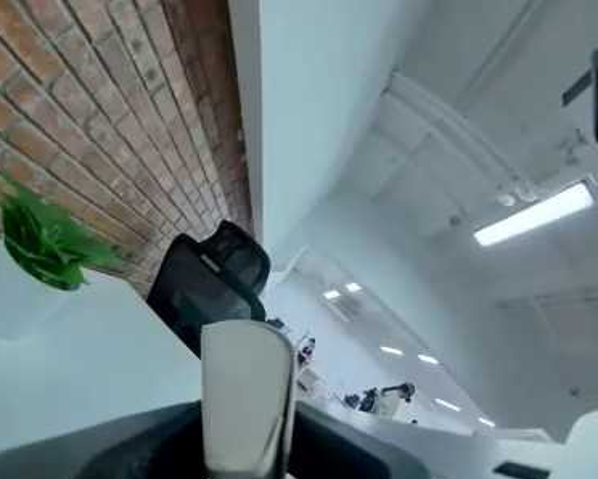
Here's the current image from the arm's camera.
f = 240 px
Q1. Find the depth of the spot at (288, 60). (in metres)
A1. 0.672 m

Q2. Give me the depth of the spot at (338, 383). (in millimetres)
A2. 4579 mm

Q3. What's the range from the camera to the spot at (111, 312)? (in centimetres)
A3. 41.6 cm

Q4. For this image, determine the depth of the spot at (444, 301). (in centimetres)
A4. 322.2 cm

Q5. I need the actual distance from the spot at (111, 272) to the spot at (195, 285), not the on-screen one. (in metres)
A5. 0.353 m

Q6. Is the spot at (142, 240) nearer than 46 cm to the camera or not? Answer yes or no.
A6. No

